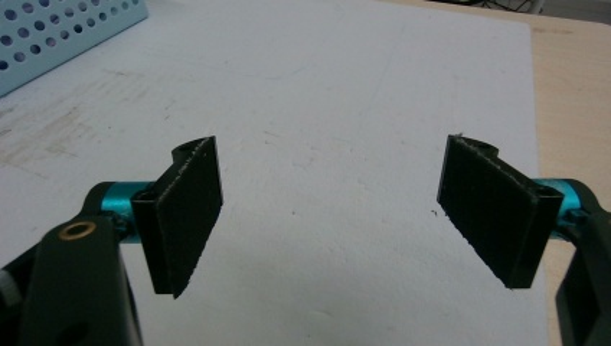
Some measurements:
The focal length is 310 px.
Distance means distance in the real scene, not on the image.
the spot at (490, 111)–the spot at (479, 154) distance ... 0.19 m.
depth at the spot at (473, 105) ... 0.25 m.
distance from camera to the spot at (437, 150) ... 0.22 m.
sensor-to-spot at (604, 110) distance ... 0.27 m.
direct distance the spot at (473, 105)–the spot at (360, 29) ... 0.15 m.
